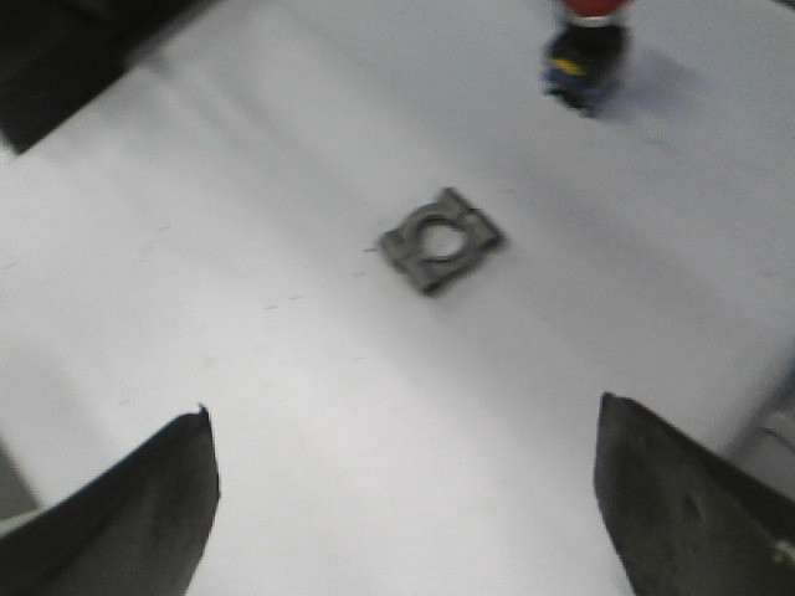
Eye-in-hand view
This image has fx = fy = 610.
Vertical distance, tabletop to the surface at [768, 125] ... 0 cm
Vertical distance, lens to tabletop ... 29 cm
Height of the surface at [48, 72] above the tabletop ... 3 cm
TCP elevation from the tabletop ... 17 cm
